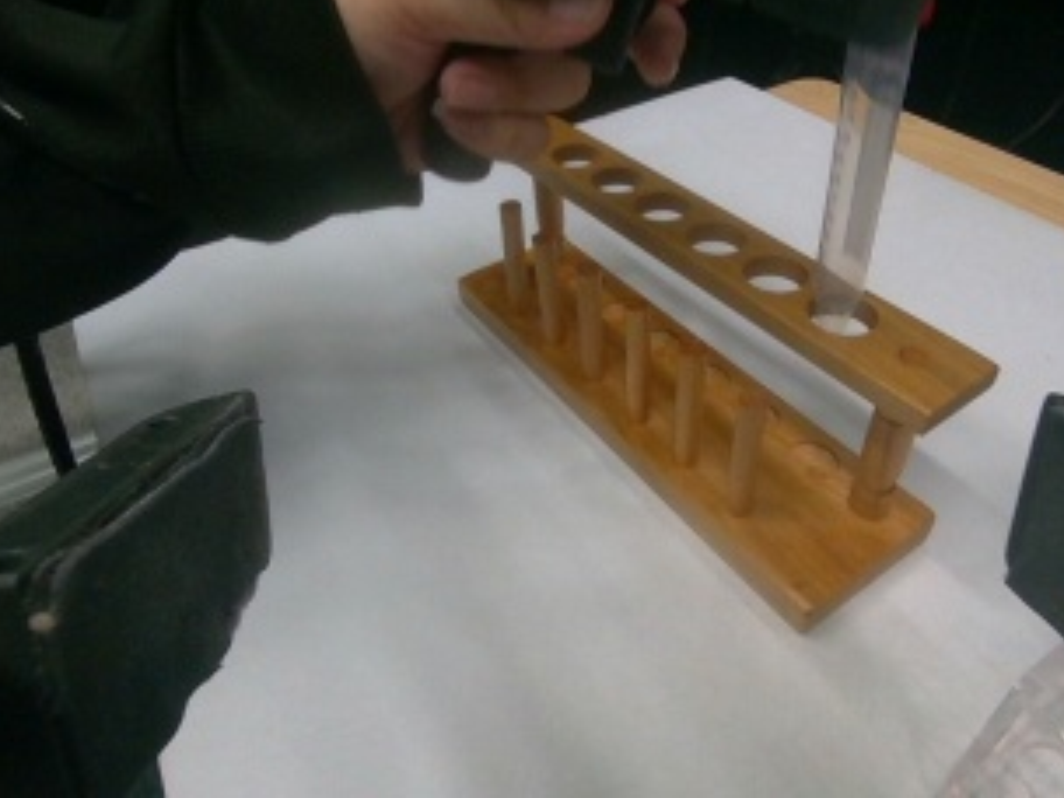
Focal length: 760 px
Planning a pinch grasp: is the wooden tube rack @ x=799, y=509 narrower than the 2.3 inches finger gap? no
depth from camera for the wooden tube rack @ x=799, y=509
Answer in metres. 0.278
